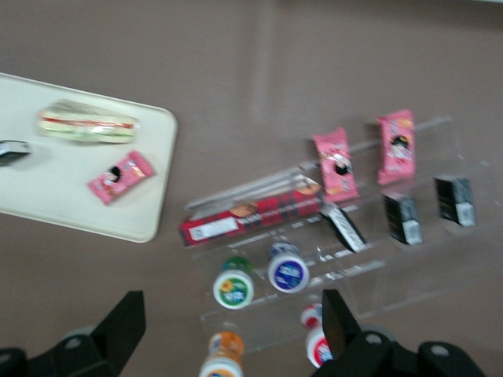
### is the sandwich less than 1 in across
no

### Without touching the camera, which way should the sandwich be moved sideways so that it's centred horizontally in the frame?
right

### As the camera sees it, how much left or right, up or down, and forward or back does the sandwich at pixel (89, 124) need to travel to get to the cream-beige tray at pixel (47, 197)?
left: 3.9 in; down: 5.5 in; forward: 1.1 in

